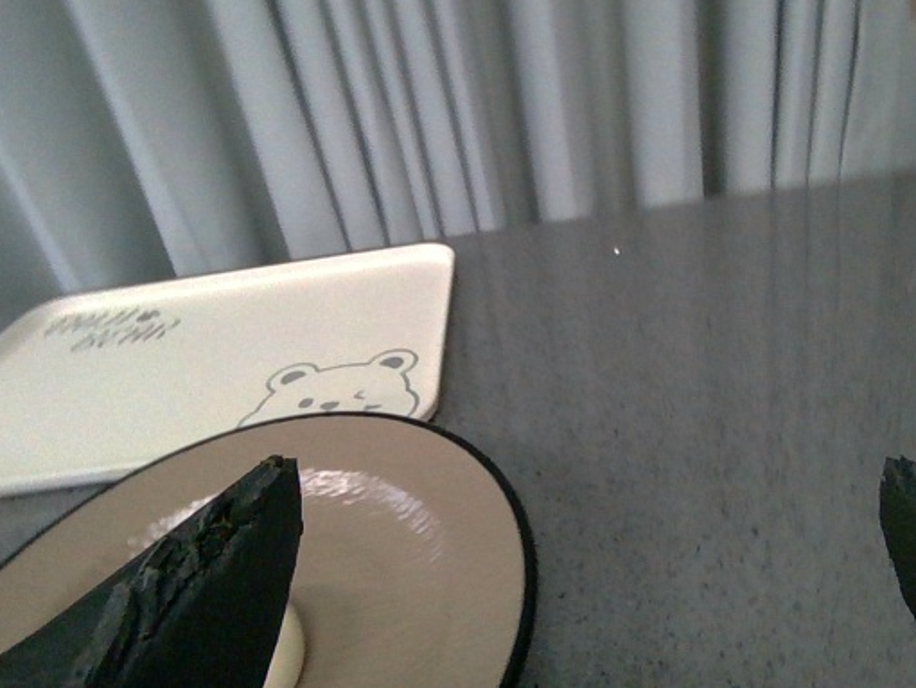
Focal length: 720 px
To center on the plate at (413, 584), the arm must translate left.
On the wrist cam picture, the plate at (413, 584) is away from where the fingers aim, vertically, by 0.16 m down.
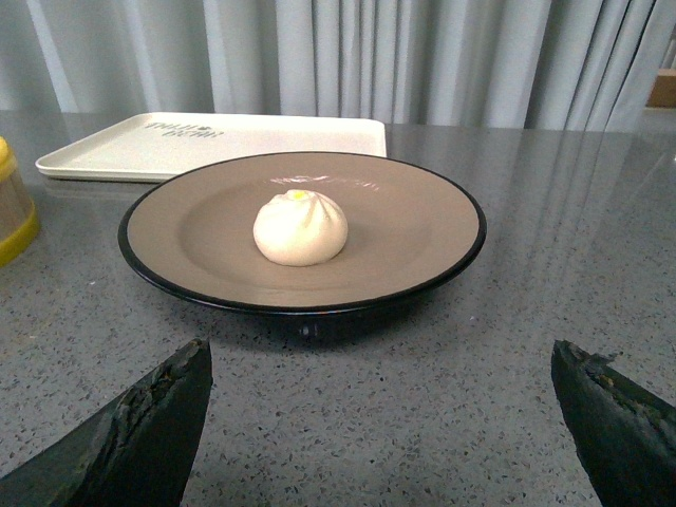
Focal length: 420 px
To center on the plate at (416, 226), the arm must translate right.
